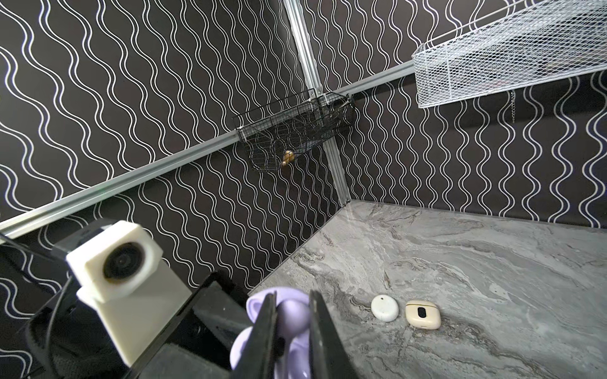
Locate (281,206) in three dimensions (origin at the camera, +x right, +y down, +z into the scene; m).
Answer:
(-0.039, 0.072, 0.730)

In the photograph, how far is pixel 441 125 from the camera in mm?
573

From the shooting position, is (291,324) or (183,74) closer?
(291,324)

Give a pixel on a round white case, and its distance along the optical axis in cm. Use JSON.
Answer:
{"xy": [385, 307], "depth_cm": 40.5}

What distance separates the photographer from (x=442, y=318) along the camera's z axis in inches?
14.64

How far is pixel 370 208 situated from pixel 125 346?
741 millimetres

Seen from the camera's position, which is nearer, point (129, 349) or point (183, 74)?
point (129, 349)

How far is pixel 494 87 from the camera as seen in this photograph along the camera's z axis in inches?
14.65

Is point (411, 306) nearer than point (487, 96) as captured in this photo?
Yes

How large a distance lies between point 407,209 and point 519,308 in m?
0.356

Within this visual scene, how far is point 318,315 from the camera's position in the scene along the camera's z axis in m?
0.074

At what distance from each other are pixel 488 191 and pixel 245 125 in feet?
2.225

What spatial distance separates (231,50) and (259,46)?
10.1 centimetres

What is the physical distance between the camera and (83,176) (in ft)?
1.363

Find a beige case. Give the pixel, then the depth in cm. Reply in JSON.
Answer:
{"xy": [422, 314], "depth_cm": 36.8}

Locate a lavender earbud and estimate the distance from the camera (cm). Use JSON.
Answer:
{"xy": [294, 316], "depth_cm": 7.8}

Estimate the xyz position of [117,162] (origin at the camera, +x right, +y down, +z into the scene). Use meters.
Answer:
(-0.369, -0.042, 0.446)

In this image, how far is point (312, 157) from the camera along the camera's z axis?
0.815 metres

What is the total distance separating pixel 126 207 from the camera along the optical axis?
461mm

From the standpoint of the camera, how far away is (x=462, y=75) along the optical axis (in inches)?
15.68
